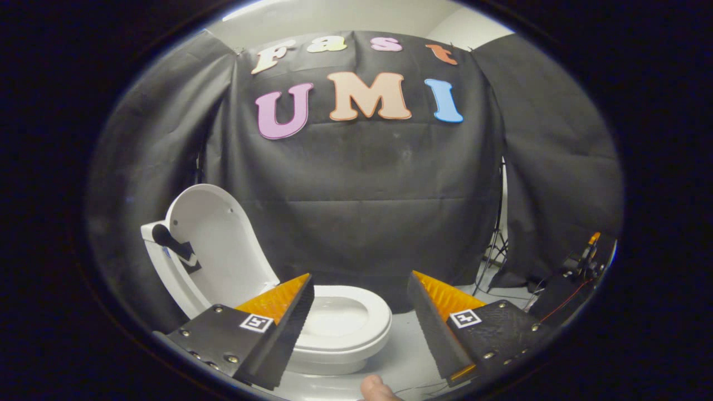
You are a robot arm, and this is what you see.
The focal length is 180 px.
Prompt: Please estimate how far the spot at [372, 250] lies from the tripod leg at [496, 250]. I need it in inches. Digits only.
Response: 35.9

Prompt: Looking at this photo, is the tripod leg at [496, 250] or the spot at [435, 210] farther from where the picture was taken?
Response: tripod leg at [496, 250]

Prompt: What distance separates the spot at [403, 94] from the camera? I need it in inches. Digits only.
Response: 27.0

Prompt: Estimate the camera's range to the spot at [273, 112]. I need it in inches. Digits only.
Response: 28.4

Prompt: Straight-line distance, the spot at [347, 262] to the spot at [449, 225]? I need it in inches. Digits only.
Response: 19.2

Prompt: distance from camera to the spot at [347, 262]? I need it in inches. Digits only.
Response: 30.4

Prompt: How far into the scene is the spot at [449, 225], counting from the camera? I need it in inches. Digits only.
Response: 29.1

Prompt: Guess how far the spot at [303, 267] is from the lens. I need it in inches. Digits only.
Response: 31.4

